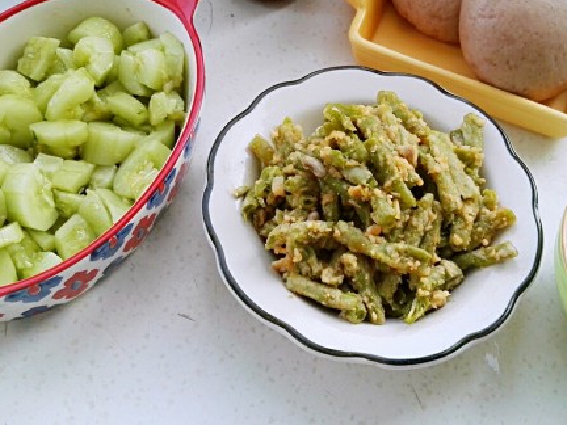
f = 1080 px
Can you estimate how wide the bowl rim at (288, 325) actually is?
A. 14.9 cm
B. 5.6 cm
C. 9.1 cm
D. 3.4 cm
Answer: A. 14.9 cm
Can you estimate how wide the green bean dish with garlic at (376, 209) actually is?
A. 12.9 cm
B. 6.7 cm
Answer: A. 12.9 cm
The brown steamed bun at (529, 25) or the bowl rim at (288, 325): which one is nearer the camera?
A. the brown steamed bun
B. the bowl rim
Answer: B. the bowl rim
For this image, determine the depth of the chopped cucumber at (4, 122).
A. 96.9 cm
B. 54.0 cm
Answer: B. 54.0 cm
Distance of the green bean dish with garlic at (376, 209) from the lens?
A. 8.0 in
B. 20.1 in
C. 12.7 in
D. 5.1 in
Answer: B. 20.1 in
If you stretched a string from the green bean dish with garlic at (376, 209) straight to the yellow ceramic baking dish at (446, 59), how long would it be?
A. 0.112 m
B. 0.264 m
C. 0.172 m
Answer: C. 0.172 m
